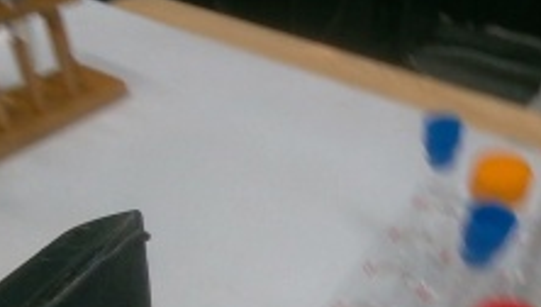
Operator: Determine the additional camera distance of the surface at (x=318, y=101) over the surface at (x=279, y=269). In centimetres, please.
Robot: roughly 16 centimeters
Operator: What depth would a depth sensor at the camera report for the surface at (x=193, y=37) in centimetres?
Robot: roughly 59 centimeters
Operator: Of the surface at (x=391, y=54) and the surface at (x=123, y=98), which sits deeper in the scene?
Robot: the surface at (x=391, y=54)
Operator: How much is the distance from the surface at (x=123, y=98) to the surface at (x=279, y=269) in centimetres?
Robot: roughly 25 centimeters
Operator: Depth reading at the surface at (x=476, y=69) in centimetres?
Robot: roughly 193 centimeters
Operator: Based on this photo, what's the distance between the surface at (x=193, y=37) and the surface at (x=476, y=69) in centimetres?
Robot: roughly 160 centimeters
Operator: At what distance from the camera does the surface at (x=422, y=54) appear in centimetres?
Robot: roughly 202 centimeters
